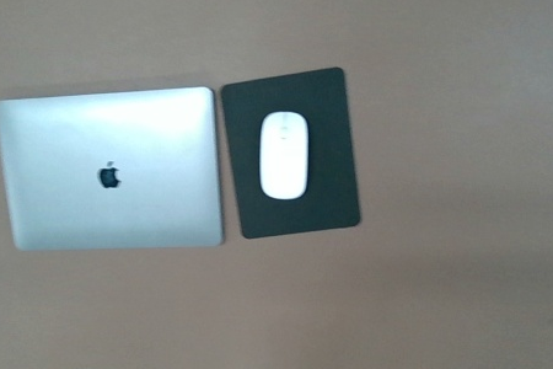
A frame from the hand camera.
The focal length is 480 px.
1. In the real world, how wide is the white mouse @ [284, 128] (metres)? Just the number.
0.060
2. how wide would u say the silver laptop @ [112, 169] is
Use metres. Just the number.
0.210
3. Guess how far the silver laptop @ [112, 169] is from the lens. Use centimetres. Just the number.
64.9
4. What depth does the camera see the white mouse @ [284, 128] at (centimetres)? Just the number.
61.2
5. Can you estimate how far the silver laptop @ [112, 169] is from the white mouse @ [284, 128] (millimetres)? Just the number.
241
